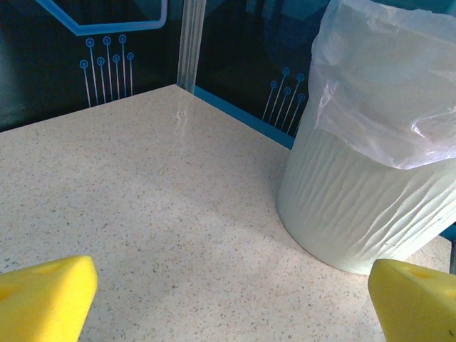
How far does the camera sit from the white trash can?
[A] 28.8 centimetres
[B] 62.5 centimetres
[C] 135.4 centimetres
[A] 28.8 centimetres

